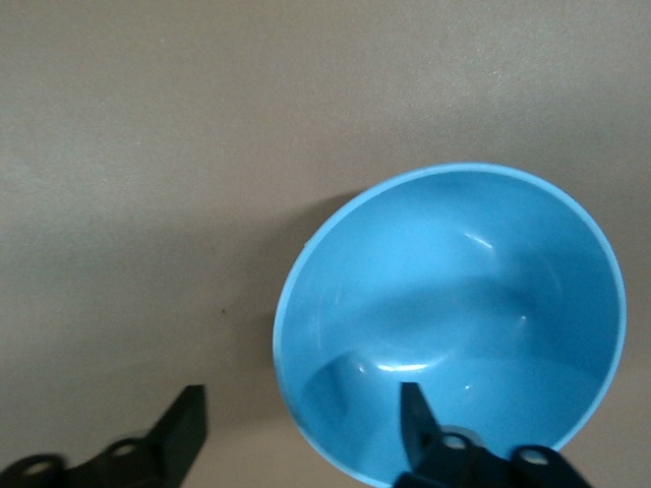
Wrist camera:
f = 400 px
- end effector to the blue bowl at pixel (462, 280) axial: 0.029 m
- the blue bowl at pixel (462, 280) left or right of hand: right
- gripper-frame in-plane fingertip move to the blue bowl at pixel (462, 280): right: 0.074 m, up: 0.045 m
